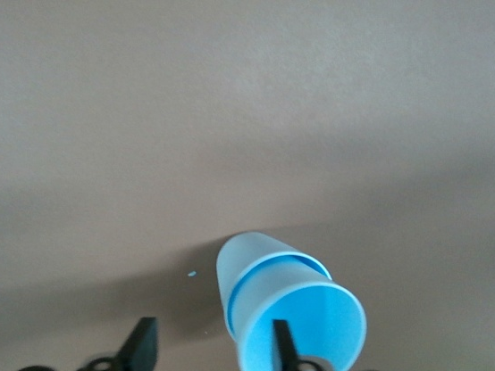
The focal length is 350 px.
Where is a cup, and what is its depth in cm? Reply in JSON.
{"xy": [271, 281], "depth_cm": 19.9}
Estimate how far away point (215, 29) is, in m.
0.251
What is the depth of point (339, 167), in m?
0.301
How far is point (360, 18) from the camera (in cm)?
27.3
